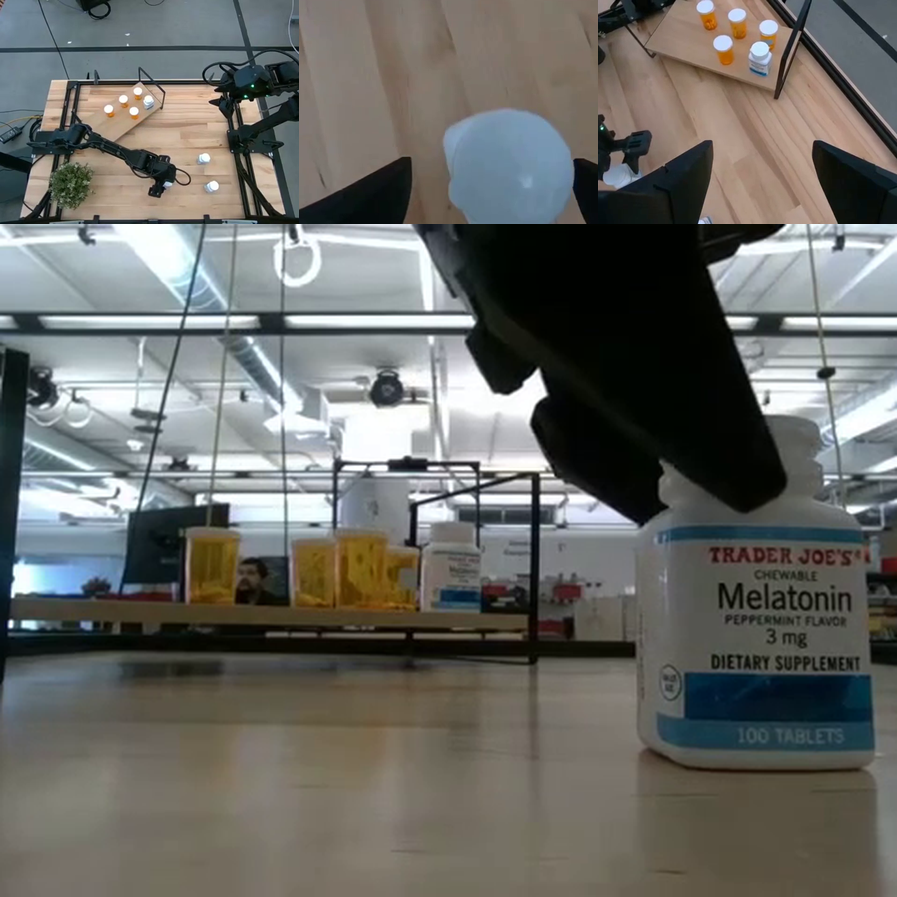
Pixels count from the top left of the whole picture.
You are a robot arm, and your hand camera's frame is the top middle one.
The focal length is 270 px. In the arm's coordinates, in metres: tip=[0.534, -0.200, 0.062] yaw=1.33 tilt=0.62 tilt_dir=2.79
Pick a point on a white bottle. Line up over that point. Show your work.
White bottle: pixel (509, 172)
Spot straight below the gripper: (497, 172)
Gap right in the image: about 0.000 m
Gap up in the image: about -0.002 m
Image right, in the arm's axes = (cos(yaw), sin(yaw)) = (cos(1.33), sin(1.33)) = (0.238, 0.971)
Image up, in the arm's axes = (-sin(yaw), cos(yaw)) = (-0.971, 0.238)
Move = gap right * image right + gap up * image up = 0.000 * (0.238, 0.971) + (-0.002) * (-0.971, 0.238) = (0.002, 0.000) m
New position = tip + move = (0.534, -0.200) + (0.002, 0.000) = (0.536, -0.200) m
Distance to move = sqrt(0.002^2 + 0.000^2) = 0.002 m
Lined up already (within 0.02 m)? 0.002 < 0.02, so yes
